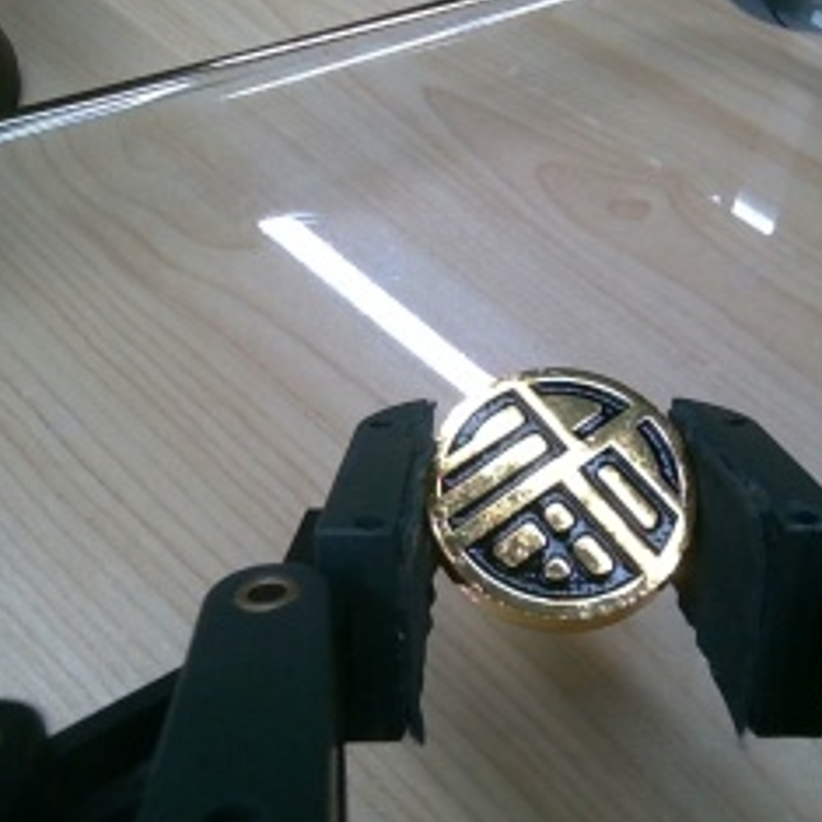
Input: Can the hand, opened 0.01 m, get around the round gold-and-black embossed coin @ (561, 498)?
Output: no
